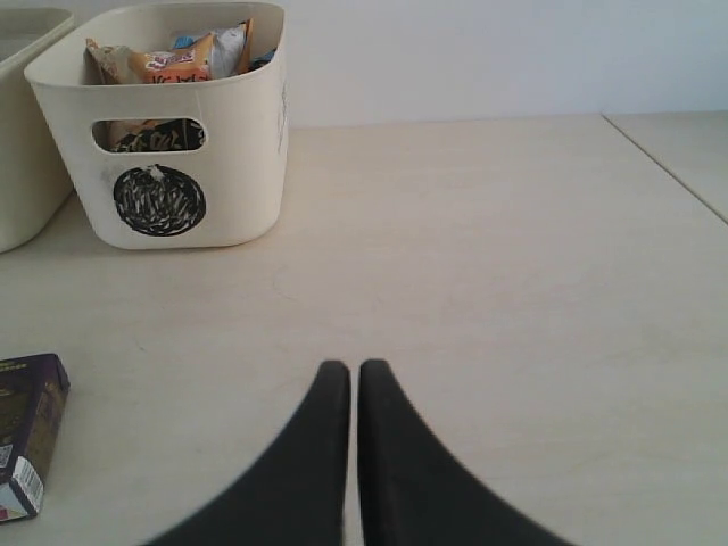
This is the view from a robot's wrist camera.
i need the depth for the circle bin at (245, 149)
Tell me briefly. About 414 millimeters.
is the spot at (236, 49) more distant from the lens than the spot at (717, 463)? yep
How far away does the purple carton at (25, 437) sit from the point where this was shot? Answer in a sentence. It's 279 millimeters away.
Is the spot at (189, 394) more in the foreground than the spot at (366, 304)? yep
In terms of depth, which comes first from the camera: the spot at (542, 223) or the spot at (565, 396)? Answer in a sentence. The closer one is the spot at (565, 396).
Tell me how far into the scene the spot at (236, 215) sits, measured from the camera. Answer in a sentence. That's 445 millimeters.
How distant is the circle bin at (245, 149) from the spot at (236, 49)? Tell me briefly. Around 144 millimeters, point to point.
